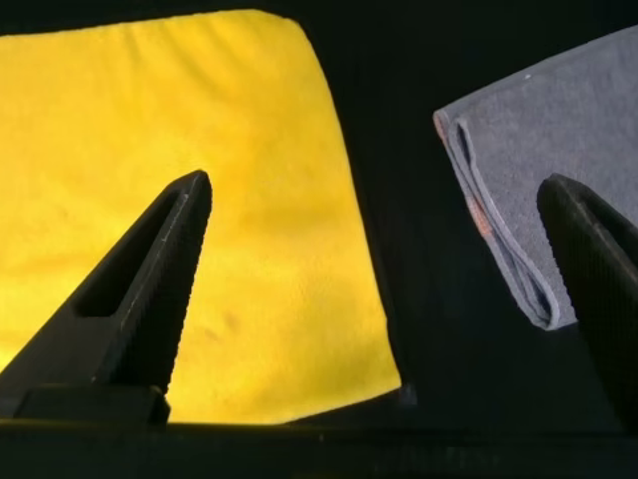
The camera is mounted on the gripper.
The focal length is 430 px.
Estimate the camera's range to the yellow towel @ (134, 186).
0.261 meters
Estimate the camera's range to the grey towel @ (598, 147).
0.323 meters
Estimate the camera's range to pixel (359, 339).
0.271 meters
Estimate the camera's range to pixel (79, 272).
0.248 meters
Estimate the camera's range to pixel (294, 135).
0.282 meters
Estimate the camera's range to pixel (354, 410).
0.264 meters
